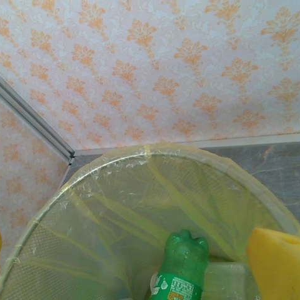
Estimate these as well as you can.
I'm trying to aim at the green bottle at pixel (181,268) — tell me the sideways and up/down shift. Right by 74 mm / down by 208 mm
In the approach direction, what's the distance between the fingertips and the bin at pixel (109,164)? 161 mm
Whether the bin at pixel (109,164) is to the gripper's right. No
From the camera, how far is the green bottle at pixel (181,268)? 316 mm
